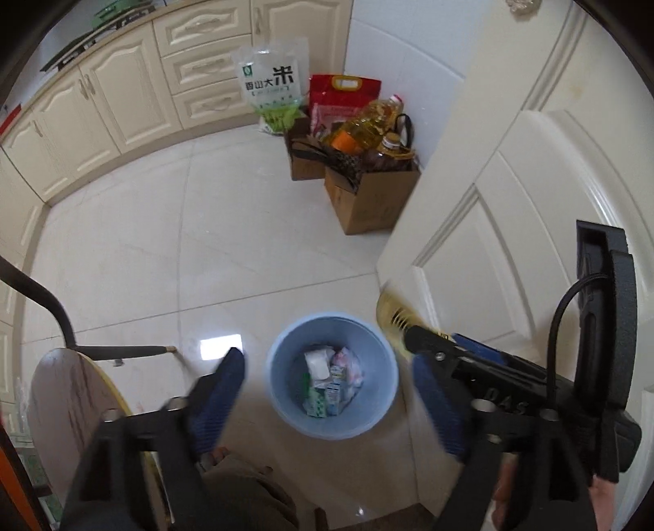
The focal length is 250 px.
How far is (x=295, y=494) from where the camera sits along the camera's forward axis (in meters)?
0.604

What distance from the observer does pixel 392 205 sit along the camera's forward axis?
0.805 m

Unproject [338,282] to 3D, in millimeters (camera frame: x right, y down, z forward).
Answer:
(36, -9, 875)

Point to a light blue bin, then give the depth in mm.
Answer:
(331, 375), 664 mm

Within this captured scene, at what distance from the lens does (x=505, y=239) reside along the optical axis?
0.287 metres

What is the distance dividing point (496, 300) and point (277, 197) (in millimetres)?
889

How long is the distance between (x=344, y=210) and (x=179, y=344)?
729 millimetres

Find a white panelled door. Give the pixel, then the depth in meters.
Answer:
(511, 205), 0.262 meters

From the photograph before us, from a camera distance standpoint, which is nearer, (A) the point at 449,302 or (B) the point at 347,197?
(A) the point at 449,302

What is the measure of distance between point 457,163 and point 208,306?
818 mm

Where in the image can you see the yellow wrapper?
(393, 315)

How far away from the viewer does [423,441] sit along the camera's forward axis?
0.664 meters

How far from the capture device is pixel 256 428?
2.235ft

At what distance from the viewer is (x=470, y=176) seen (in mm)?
330

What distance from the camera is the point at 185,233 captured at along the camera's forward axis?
91.0 centimetres

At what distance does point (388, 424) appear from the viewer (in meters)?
0.706

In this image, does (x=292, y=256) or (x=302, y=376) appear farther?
(x=292, y=256)

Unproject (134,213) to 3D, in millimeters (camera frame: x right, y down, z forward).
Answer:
(-907, -337, 935)

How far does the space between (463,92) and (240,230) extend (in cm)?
85.2

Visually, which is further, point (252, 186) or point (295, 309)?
point (252, 186)
